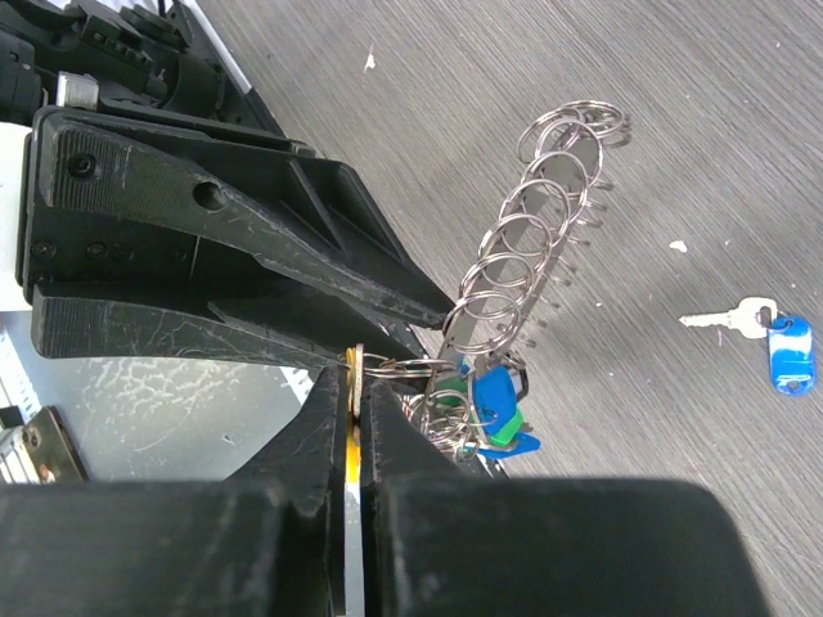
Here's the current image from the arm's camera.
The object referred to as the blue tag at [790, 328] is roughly 5.0 centimetres long.
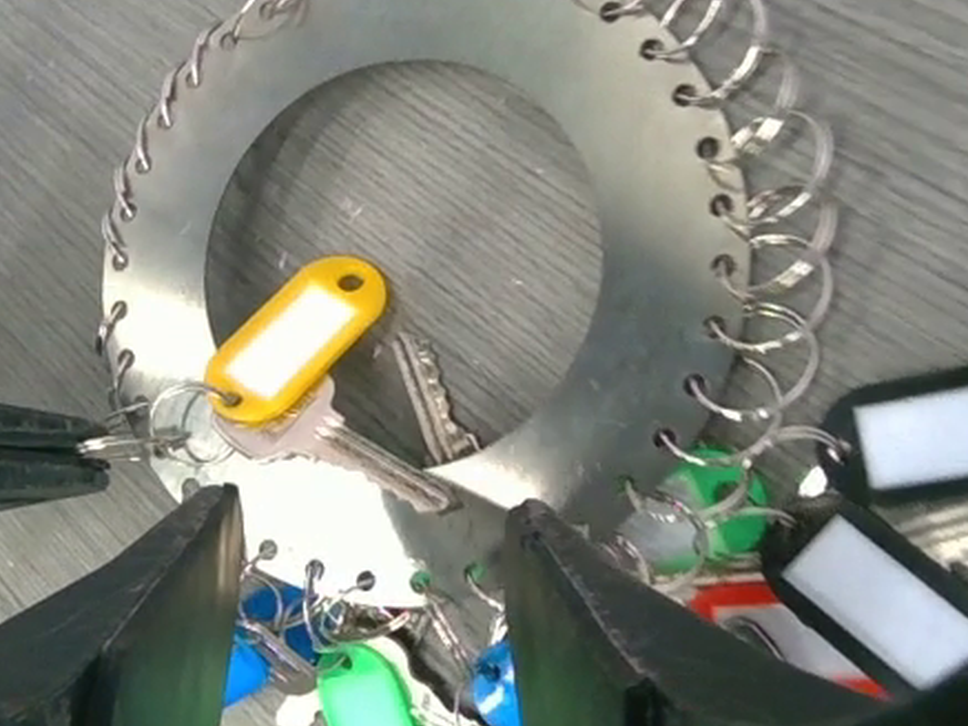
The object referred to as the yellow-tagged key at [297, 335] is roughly 4.6 centimetres long.
